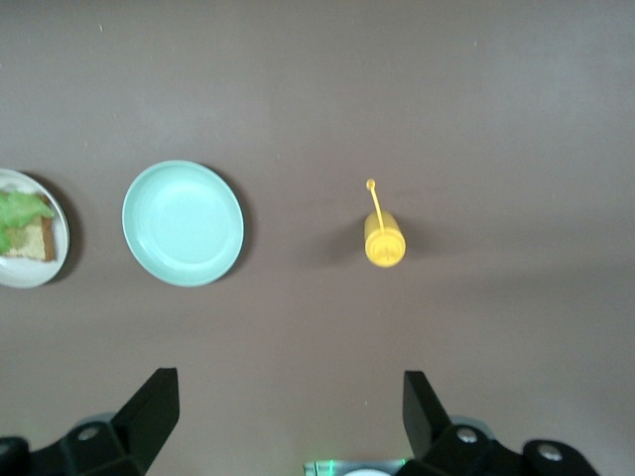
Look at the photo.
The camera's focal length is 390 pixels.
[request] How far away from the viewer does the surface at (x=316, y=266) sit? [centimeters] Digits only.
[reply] 62
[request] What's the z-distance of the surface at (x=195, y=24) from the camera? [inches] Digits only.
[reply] 22
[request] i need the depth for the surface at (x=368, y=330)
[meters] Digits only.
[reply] 0.64
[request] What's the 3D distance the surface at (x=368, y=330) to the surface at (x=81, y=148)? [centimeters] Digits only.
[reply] 55
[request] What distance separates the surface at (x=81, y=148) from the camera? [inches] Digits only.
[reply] 24
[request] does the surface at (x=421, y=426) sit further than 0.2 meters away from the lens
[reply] No
